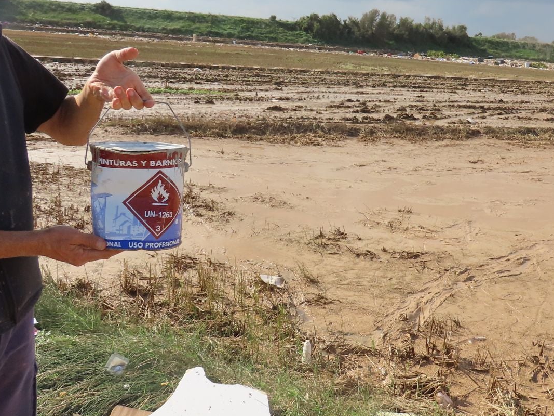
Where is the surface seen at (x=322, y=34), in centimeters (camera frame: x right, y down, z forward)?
(532, -2008, 6769)

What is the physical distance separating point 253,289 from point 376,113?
35.2 ft

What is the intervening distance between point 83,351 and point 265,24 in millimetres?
69631

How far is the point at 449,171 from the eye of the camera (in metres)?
9.83

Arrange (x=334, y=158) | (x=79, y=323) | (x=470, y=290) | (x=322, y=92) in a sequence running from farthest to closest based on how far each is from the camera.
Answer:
(x=322, y=92), (x=334, y=158), (x=470, y=290), (x=79, y=323)

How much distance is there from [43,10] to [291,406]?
219 feet

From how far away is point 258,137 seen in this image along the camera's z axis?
1167 centimetres

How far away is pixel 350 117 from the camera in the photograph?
14014 mm

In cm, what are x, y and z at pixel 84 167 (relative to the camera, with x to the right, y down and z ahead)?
(-275, -59, 884)

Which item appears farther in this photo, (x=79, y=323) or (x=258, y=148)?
(x=258, y=148)

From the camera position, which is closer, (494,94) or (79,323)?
(79,323)

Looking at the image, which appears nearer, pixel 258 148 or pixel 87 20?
pixel 258 148

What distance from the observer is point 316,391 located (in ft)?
10.9

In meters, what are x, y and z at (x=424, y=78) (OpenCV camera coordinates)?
(6.84, -5.99, 26.91)

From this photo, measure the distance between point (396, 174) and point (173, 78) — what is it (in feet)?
39.4

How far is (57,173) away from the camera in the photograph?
8251mm

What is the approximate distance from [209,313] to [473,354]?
2.00 metres

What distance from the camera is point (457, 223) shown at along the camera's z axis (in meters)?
7.37

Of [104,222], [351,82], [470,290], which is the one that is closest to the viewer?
[104,222]

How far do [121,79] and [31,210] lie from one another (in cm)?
58

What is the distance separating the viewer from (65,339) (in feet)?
12.1

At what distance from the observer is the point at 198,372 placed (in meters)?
3.13

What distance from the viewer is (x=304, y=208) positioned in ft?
25.2
